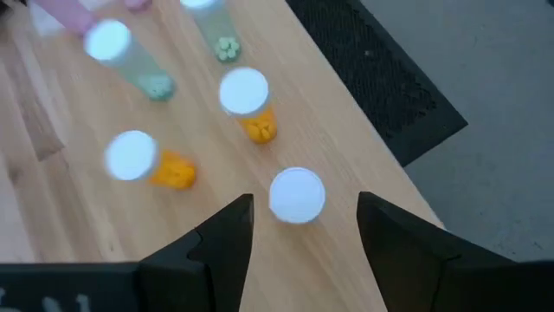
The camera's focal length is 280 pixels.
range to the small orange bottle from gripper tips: 2.2 centimeters.
